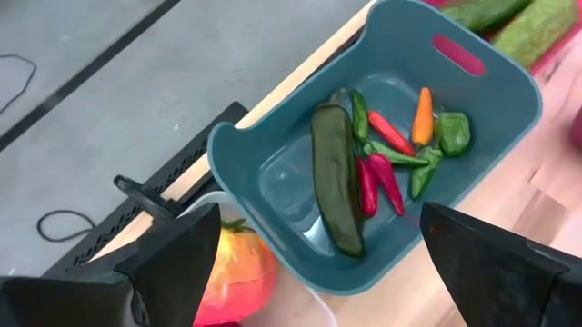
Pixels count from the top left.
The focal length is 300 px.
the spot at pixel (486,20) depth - 267 mm
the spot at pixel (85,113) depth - 1288 mm
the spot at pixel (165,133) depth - 1220 mm
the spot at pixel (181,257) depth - 78 mm
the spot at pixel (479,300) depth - 78 mm
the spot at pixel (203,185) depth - 252 mm
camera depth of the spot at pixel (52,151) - 1236 mm
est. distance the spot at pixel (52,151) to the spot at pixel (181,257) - 1530 mm
